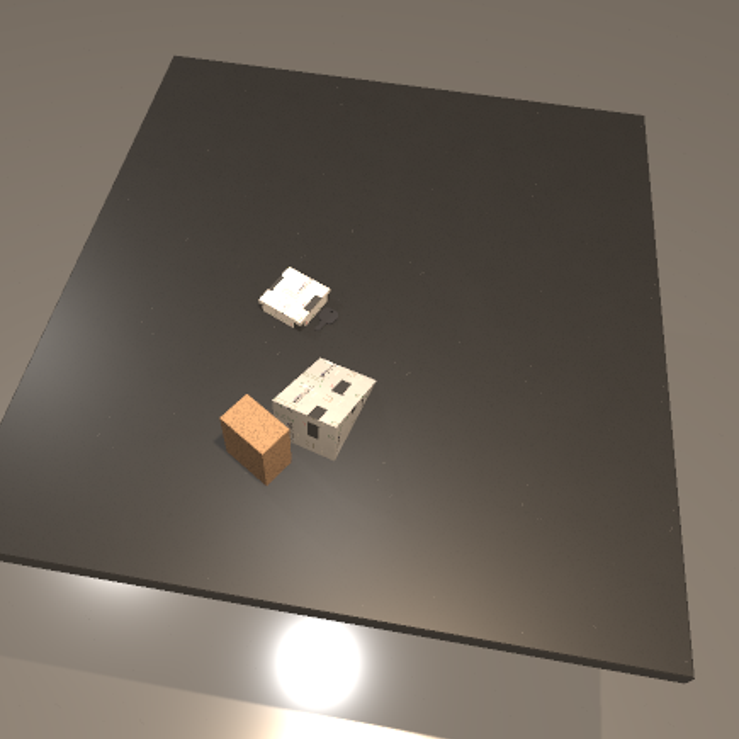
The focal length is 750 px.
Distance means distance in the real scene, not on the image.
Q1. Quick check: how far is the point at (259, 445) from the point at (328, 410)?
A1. 10 cm.

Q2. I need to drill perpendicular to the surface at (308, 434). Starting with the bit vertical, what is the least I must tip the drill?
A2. 90 degrees.

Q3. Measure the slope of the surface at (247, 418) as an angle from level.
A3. 0 degrees.

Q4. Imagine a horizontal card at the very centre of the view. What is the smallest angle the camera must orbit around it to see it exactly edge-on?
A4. 57 degrees.

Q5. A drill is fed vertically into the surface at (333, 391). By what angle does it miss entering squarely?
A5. 34 degrees.

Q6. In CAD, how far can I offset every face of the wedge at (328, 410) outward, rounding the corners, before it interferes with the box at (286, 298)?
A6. 5 cm.

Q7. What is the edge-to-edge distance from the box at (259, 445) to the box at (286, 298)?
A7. 17 cm.

